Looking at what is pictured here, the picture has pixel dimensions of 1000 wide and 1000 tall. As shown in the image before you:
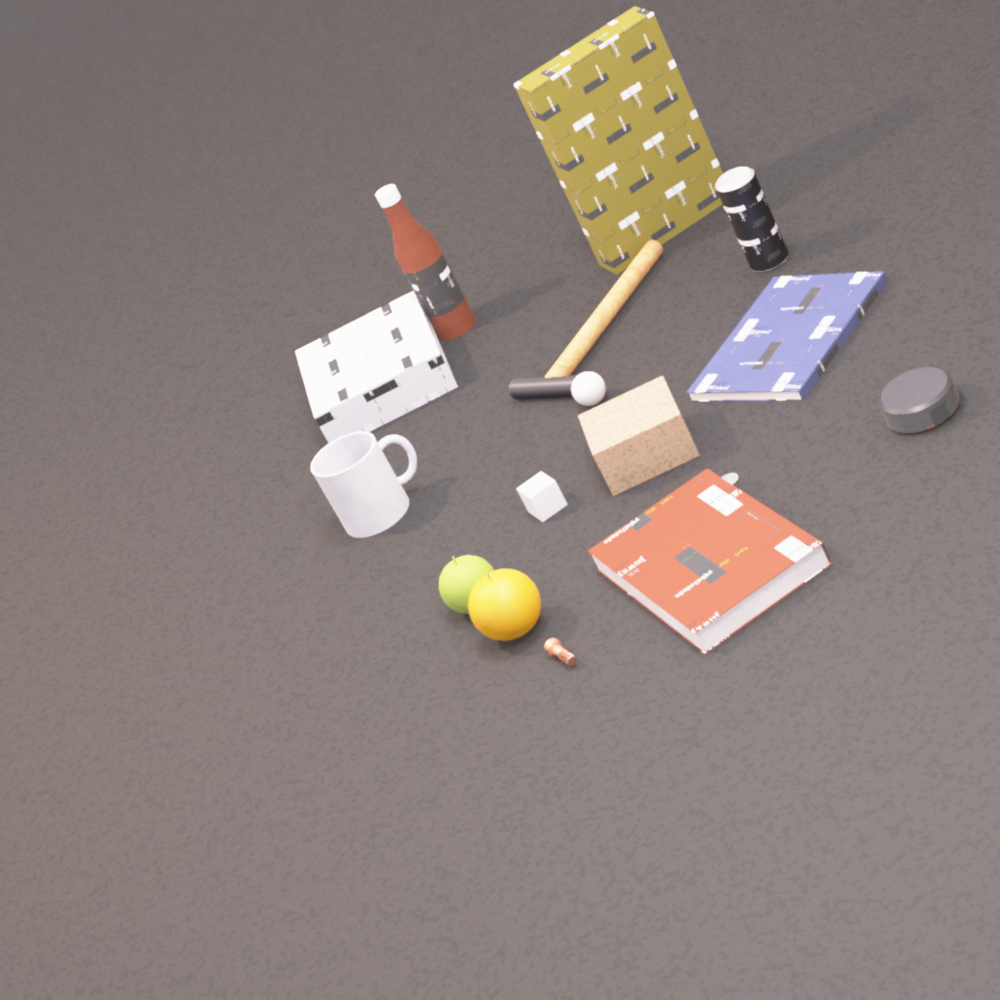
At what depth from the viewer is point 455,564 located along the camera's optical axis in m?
2.656

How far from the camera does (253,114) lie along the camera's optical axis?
4.349 metres

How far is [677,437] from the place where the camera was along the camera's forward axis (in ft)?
8.931

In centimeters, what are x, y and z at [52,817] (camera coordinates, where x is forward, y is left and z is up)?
(271.3, 52.1, -36.9)

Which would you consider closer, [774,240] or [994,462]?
[994,462]

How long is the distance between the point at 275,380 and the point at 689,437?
0.871m

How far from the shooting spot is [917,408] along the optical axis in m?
2.562

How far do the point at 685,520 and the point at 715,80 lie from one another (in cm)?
119.9

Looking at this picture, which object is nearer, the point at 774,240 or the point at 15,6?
the point at 774,240

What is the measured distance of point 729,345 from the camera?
2.885 m

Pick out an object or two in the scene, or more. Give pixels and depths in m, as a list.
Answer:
- book (788,338): 2.838 m
- cube (542,496): 2.759 m

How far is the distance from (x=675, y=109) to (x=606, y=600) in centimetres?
86.3

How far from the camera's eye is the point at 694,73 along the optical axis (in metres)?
3.632

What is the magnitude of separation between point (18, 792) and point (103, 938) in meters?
0.364

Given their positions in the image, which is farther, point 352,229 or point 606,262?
point 352,229

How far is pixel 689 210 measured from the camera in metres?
3.212

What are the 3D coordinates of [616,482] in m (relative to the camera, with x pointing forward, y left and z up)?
(2.740, -0.137, 0.021)

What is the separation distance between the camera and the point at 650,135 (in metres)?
3.148
